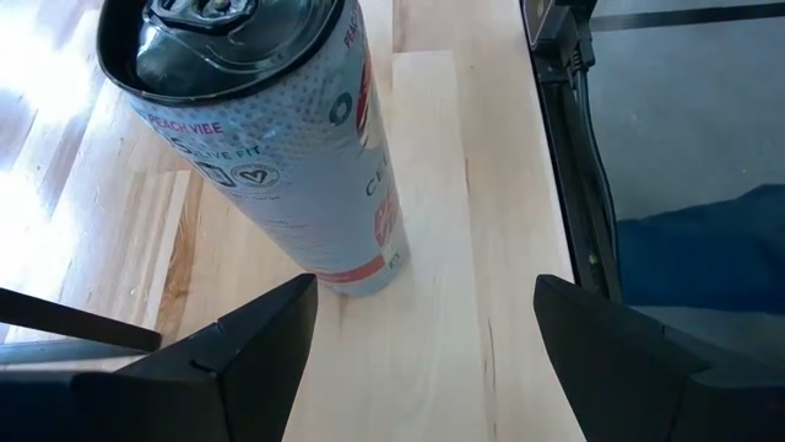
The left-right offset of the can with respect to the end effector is 40 mm left.
